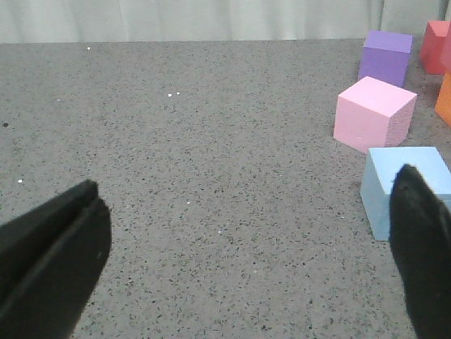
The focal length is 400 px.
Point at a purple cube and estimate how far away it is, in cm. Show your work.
Location: (385, 55)
Edge pixels: (363, 53), (408, 61)
Size in pixels = √((408 - 363)² + (61 - 53)²) = 46 px
True size ≈ 5.9 cm
Depth = focal length × true size / size in pixels = 400 × 5.9 / 46 = 51.3 cm
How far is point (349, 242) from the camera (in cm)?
35.0
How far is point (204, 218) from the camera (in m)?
0.37
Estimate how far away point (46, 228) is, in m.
0.07
